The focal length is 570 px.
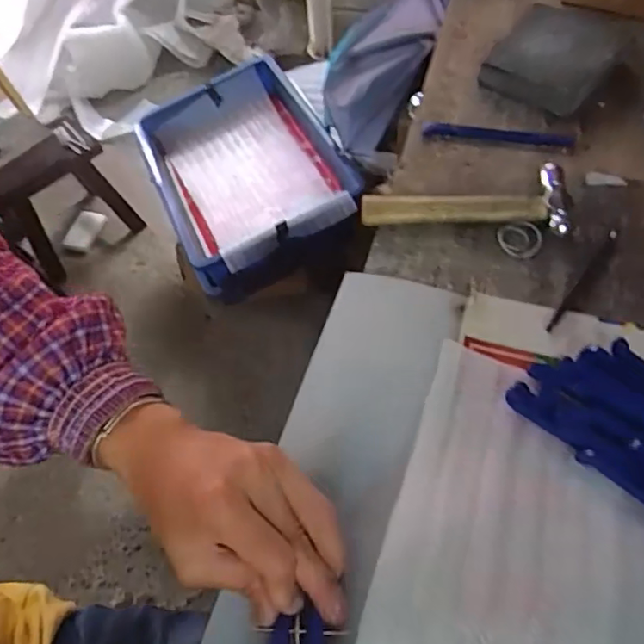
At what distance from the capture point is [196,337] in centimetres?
115.6

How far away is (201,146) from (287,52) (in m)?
0.558

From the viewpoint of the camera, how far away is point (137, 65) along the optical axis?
155.2 cm

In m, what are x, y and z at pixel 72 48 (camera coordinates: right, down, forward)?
(-0.650, -0.713, 1.494)

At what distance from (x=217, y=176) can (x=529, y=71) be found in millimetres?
652

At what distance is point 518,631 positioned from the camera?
0.904ft

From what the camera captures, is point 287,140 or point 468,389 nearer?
point 468,389

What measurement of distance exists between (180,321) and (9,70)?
2.895ft

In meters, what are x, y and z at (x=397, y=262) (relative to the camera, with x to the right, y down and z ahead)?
(0.056, -0.044, 0.426)

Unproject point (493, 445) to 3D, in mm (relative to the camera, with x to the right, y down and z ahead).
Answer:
(101, 73, 337)

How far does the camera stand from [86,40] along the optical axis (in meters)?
1.485

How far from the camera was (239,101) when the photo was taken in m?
1.066

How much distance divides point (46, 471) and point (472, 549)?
89.9 centimetres

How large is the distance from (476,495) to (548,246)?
198 mm

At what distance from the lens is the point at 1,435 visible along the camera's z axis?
0.318 meters

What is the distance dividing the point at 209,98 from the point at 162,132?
0.357 ft

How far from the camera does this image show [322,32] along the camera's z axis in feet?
3.580

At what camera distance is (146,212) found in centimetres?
128.7

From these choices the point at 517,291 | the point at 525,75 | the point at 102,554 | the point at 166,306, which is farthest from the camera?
the point at 166,306

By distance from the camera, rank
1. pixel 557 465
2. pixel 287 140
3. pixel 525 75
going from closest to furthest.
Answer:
pixel 557 465
pixel 525 75
pixel 287 140

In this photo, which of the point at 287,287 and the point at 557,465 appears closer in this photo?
the point at 557,465

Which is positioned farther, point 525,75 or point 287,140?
point 287,140

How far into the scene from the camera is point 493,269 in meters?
0.416
